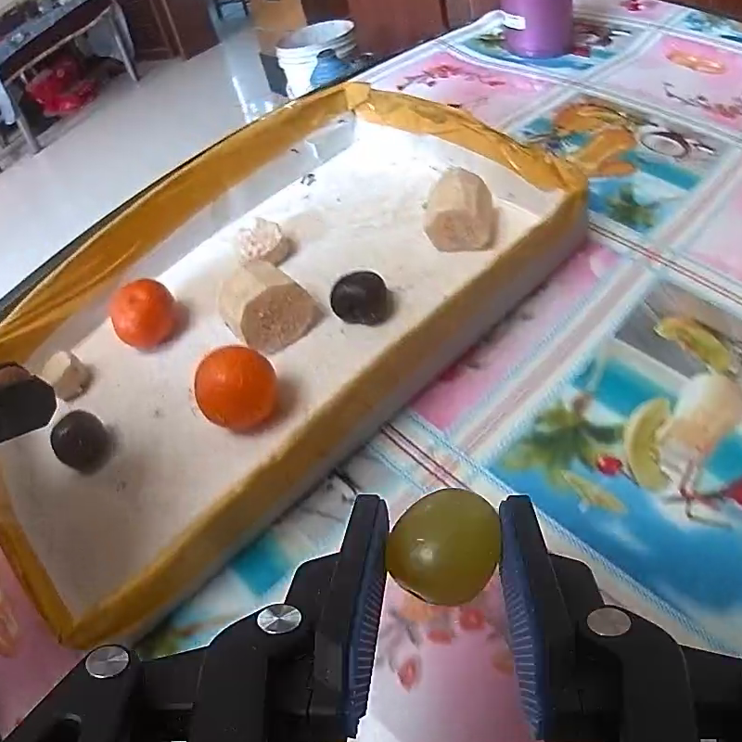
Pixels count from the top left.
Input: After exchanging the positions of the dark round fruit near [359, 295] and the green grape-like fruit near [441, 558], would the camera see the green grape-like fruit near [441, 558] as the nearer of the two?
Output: no
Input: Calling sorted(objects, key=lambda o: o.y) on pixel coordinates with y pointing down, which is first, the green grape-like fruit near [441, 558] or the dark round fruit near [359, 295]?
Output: the dark round fruit
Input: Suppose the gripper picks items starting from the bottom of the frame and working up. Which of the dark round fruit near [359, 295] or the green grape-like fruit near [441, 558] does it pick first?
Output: the green grape-like fruit
